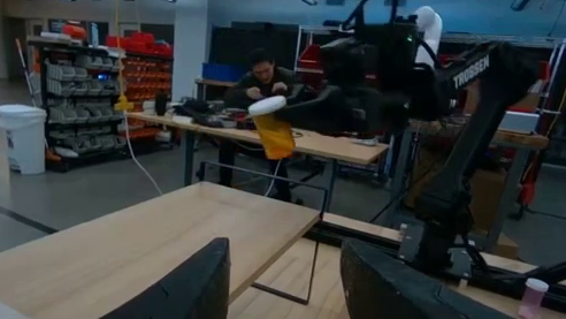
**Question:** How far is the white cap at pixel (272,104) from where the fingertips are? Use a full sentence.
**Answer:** The distance from the fingertips to the white cap at pixel (272,104) is 35.3 cm.

